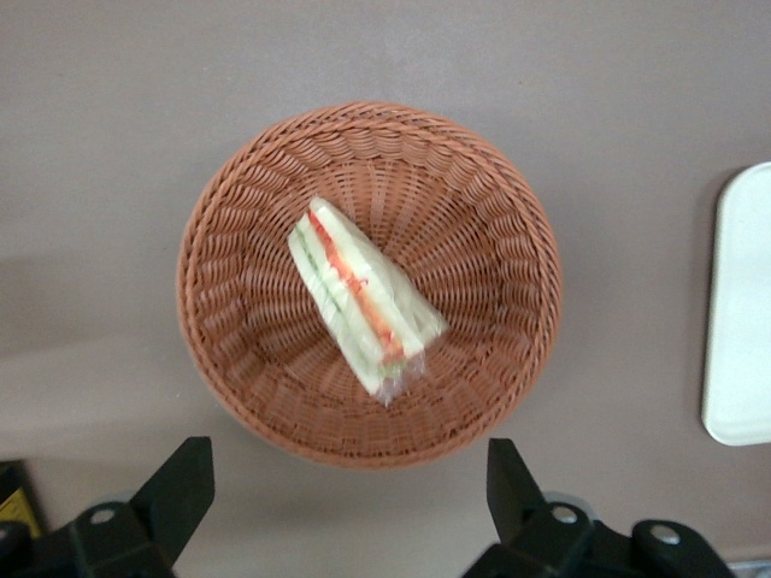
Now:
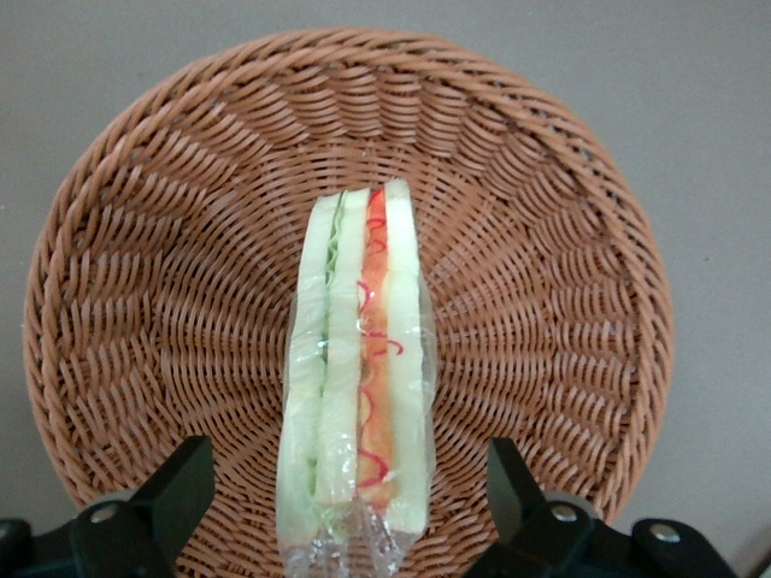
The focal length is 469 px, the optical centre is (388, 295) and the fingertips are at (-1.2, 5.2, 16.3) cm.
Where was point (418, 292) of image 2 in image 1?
[358, 248]
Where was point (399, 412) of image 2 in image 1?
[381, 307]
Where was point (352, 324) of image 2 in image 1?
[340, 286]
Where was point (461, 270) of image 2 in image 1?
[385, 205]
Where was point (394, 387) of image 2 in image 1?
[373, 298]
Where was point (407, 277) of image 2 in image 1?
[348, 245]
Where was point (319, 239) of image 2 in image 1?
[301, 257]
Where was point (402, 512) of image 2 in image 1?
[409, 346]
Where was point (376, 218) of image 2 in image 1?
[318, 226]
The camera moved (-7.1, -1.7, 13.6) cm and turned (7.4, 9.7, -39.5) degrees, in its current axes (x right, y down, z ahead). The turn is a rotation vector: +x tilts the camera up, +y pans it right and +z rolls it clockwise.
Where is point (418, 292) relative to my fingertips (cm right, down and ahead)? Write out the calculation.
Match in image 1: (358, 248)
Lens distortion: small
Corrected for the turn = (358, 248) rotated by (-7.4, -9.7, 39.5) degrees = (301, 269)
Parallax in x = 301 - 418 = -117 px
Pixels from centre = 301 - 388 = -87 px
Depth = (focal length * move right - pixels from centre * move ahead) / parallax = (469 * (-7.1) - (-87) * 13.6) / (-117) = (-3329.9 - (-1183.2)) / (-117) = -2146.7 / (-117) = 18.3 cm
Right of the camera = (x - centre x) * depth / focal length = (418 - 388) * 18.3 / 469 = 1.2 cm
Down from the camera = (y - centre y) * depth / focal length = (292 - 295) * 18.3 / 469 = -0.1 cm
From the fingertips = (right, down, depth) - fingertips = (1.2, -0.1, 18.3) - (-1.2, 5.2, 16.3) = (2.4, -5.3, 2.0) cm
Is that point where the fingertips would close? no
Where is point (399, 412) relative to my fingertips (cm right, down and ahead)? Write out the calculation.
Match in image 1: (381, 307)
Lens distortion: small
Corrected for the turn = (381, 307) rotated by (-7.4, -9.7, 39.5) degrees = (280, 330)
Parallax in x = 280 - 399 = -119 px
Pixels from centre = 280 - 388 = -108 px
Depth = (focal length * move right - pixels from centre * move ahead) / parallax = (469 * (-7.1) - (-108) * 13.6) / (-119) = (-3329.9 - (-1468.8)) / (-119) = -1861.1 / (-119) = 15.6 cm
Right of the camera = (x - centre x) * depth / focal length = (399 - 388) * 15.6 / 469 = 0.4 cm
Down from the camera = (y - centre y) * depth / focal length = (412 - 295) * 15.6 / 469 = 3.9 cm
From the fingertips = (right, down, depth) - fingertips = (0.4, 3.9, 15.6) - (-1.2, 5.2, 16.3) = (1.6, -1.3, -0.7) cm
Is that point where the fingertips would close? maybe
